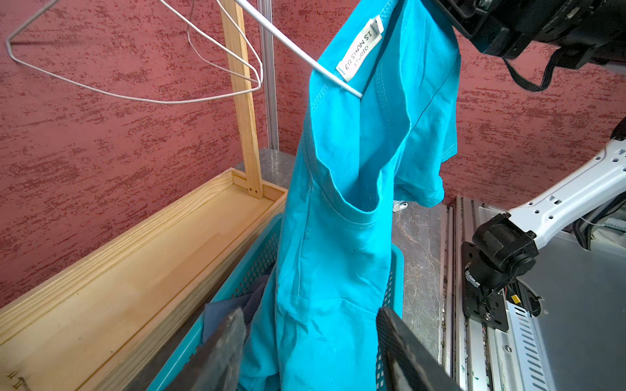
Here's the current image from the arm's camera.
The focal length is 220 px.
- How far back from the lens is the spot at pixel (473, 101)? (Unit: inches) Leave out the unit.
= 23.4
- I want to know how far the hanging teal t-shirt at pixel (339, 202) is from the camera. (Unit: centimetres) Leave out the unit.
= 18.5
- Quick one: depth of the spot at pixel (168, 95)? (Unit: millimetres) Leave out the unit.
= 537
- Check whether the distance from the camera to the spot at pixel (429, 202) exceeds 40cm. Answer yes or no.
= No.
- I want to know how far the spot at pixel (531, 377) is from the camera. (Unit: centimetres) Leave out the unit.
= 35.5
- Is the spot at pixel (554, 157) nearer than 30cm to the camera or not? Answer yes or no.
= No.
